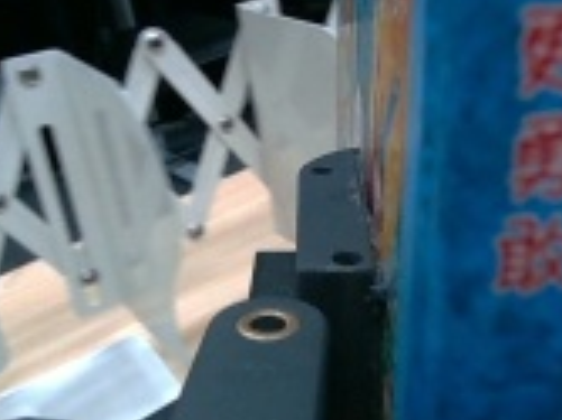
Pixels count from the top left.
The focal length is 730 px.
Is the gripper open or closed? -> I can't tell for sure, because only part of the gripper is visible.
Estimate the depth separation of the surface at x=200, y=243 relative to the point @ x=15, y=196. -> 147 millimeters
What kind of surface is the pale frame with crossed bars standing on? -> A light wood-grain surface
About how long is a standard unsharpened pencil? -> About 19 centimetres
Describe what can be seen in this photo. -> A bright blue surface with red characters fills the right side, close to dark gripper parts with round holes. On the left, a pale expandable frame with crossed, riveted bars stands on a light wood-grain surface. The background behind it is dark, and the picture is rather blurry.
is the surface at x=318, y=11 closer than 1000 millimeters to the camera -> no
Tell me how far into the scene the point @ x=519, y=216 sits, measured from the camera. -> 49 millimeters
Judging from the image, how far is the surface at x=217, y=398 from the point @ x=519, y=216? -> 33 millimeters
